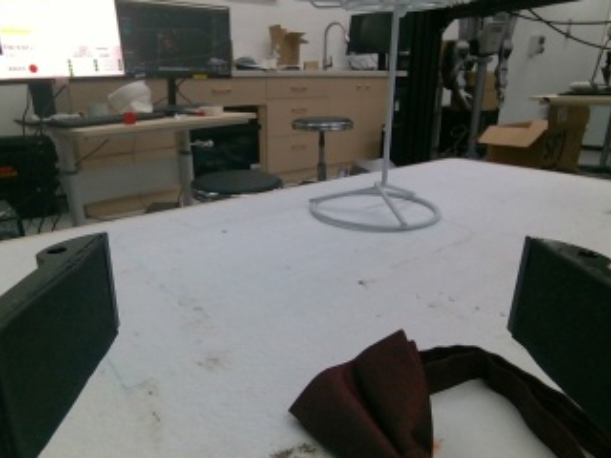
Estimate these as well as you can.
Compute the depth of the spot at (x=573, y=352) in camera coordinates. 0.08m
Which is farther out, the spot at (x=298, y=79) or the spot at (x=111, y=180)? the spot at (x=298, y=79)
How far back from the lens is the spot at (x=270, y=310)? 0.26m
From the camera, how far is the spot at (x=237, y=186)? 1.33m
